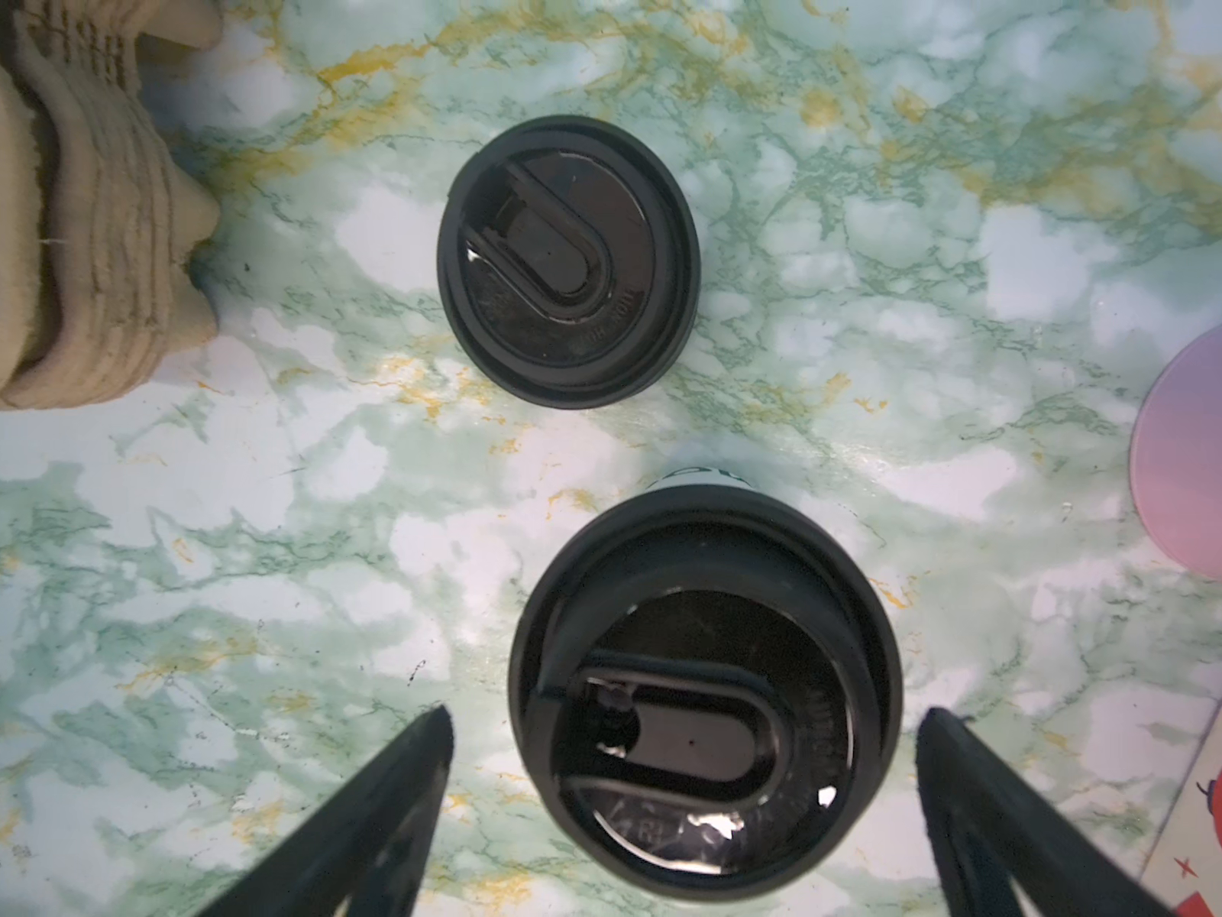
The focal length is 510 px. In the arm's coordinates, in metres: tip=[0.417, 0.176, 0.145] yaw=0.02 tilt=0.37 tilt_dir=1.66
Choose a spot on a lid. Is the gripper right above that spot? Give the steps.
Lid: at (703, 700)
Spot straight below the gripper: (675, 712)
Error right in the picture ≈ 0.006 m
Error up in the picture ≈ 0.002 m
Picture right, in the arm's axes = (cos(yaw), sin(yaw)) = (cos(0.02), sin(0.02)) = (1.000, 0.020)
Picture up, in the arm's axes = (-sin(yaw), cos(yaw)) = (-0.020, 1.000)
Move = error right × picture right + error up × picture up = 0.006 × (1.000, 0.020) + 0.002 × (-0.020, 1.000) = (0.006, 0.002) m
Goal = tip + move = (0.417, 0.176) + (0.006, 0.002) = (0.423, 0.178) m
Length of the move = √(0.006² + 0.002²) = 0.006 m
Lined up (within 0.02 m)? 0.006 < 0.02, so yes
